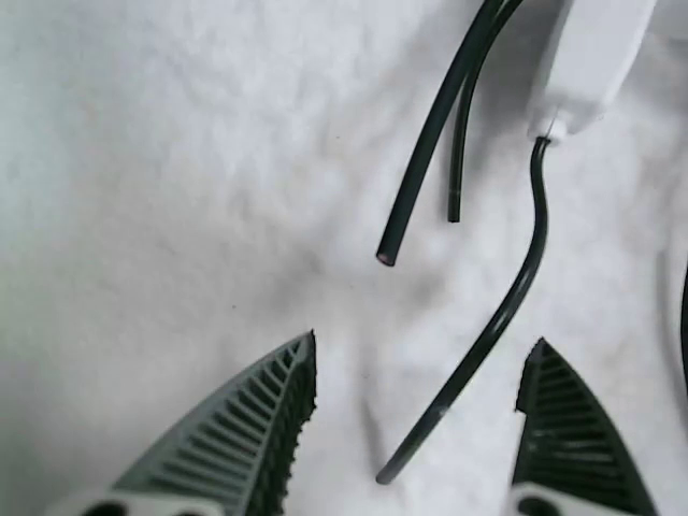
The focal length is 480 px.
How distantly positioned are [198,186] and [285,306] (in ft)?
0.159

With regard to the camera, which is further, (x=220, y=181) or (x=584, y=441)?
(x=220, y=181)

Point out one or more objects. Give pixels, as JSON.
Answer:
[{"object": "loose wire", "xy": [505, 312]}]

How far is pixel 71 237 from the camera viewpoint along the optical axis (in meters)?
0.163

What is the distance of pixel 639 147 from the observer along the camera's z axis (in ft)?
0.481

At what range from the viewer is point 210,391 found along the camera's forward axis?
0.158 meters

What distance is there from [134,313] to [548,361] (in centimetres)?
12.7

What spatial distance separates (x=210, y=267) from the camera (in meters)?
0.159

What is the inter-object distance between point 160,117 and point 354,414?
115 mm

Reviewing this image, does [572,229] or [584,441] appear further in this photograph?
[572,229]

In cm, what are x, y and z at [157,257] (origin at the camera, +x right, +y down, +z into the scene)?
(-6.2, 0.0, 16.1)

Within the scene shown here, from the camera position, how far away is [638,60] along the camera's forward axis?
0.479 feet

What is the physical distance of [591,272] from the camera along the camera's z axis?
149 millimetres

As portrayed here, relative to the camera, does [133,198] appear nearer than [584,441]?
No

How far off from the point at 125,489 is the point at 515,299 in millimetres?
92

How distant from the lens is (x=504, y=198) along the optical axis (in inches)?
5.93

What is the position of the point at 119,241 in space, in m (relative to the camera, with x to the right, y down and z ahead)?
(-0.075, -0.005, 0.162)

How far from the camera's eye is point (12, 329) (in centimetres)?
16.6
